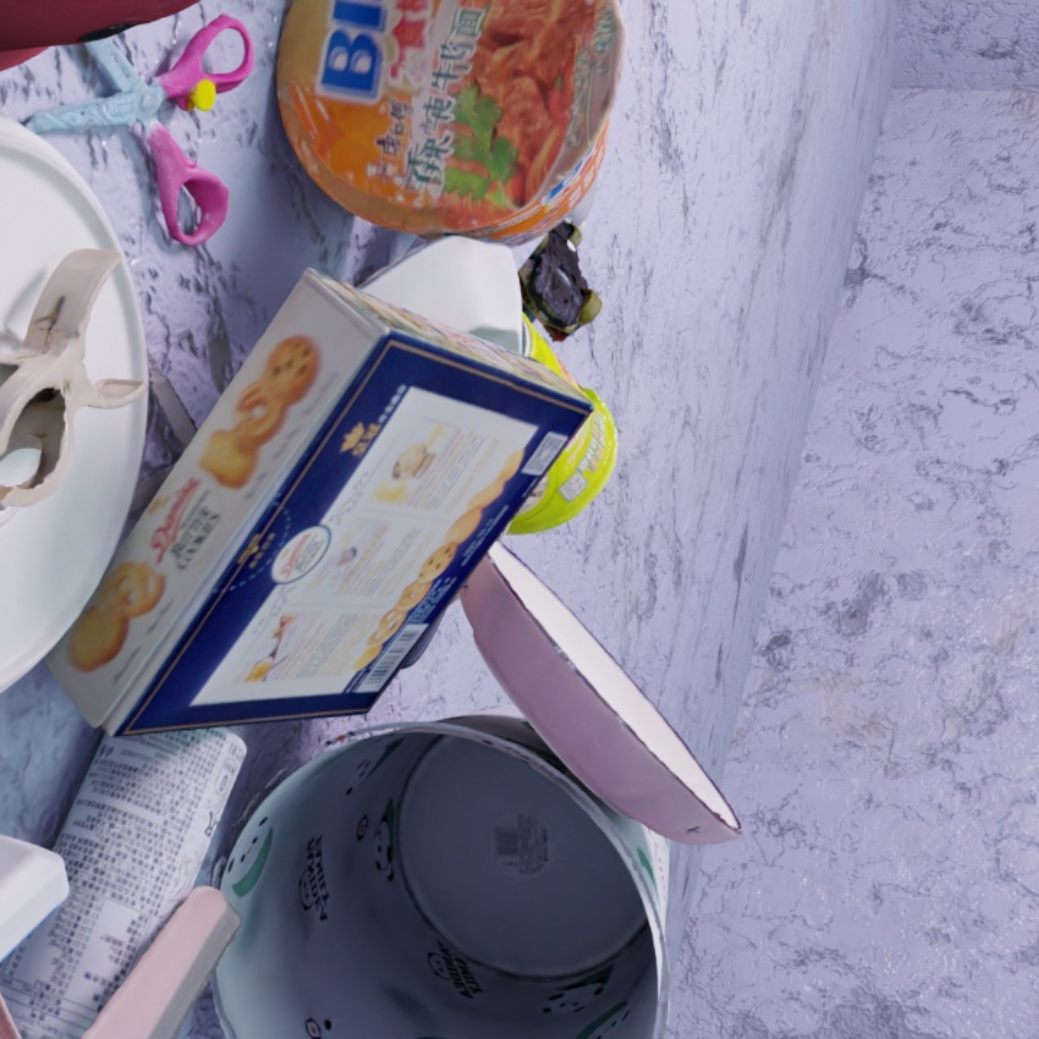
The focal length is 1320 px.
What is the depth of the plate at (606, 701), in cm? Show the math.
Edge pixels: (477, 564), (718, 843)
True size across the view ≈ 18.2 cm
Size in the image = sqrt((718 - 477)^2 + (843 - 564)^2) = 369 px
Depth = focal length * true size / size in the image = 1320 * 18.2 / 369 = 65.1 cm
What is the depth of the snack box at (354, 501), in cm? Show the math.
Edge pixels: (424, 318), (140, 733)
True size across the view ≈ 20.0 cm
Size in the image = sqrt((424 - 140)^2 + (733 - 318)^2) = 503 px
Depth = focal length * true size / size in the image = 1320 * 20.0 / 503 = 52.5 cm
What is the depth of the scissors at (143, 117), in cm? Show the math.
Edge pixels: (34, 114), (203, 243)
True size across the view ≈ 8.0 cm
Size in the image = sqrt((203 - 34)^2 + (243 - 114)^2) = 213 px
Depth = focal length * true size / size in the image = 1320 * 8.0 / 213 = 49.6 cm
